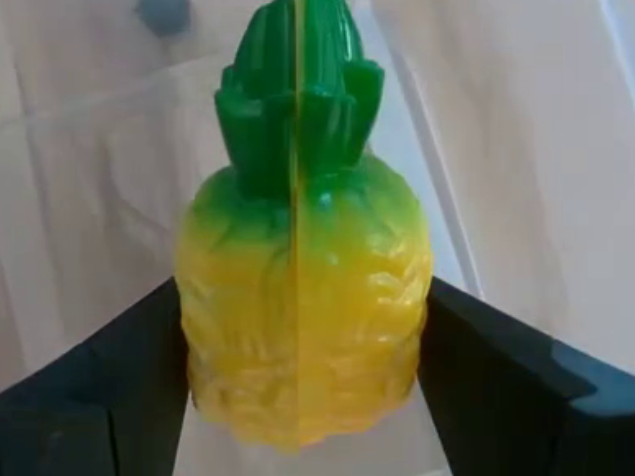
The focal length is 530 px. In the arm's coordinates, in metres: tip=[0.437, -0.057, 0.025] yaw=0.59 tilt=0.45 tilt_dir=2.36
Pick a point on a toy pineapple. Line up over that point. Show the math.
Toy pineapple: pixel (303, 260)
Spot straight below the gripper: (304, 299)
Error right in the image ≈ 0.000 m
Error up in the image ≈ 0.009 m
Image right, in the arm's axes = (cos(yaw), sin(yaw)) = (cos(0.59), sin(0.59)) = (0.831, 0.556)
Image up, in the arm's axes = (-sin(yaw), cos(yaw)) = (-0.556, 0.831)
Move = error right × image right + error up × image up = 0.000 × (0.831, 0.556) + 0.009 × (-0.556, 0.831) = (-0.005, 0.007) m
New position = tip + move = (0.437, -0.057) + (-0.005, 0.007) = (0.432, -0.050) m
Length of the move = √((-0.005)² + 0.007²) = 0.009 m
Already lined up (within 0.02 m)? 0.009 < 0.02, so yes
